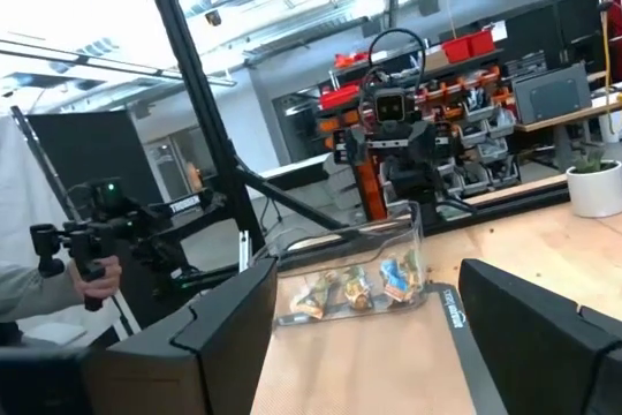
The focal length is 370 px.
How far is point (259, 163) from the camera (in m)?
5.247
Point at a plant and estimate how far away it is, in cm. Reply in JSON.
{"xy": [589, 163], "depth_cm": 60.5}
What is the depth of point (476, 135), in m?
2.109
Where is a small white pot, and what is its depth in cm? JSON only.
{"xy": [599, 197], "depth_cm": 57.5}
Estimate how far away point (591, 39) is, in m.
3.854
